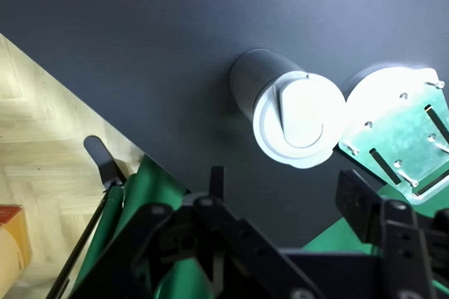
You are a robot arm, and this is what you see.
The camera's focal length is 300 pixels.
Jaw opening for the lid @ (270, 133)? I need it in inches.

~3.4 in

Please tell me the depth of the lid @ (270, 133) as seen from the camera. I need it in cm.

~27.9 cm

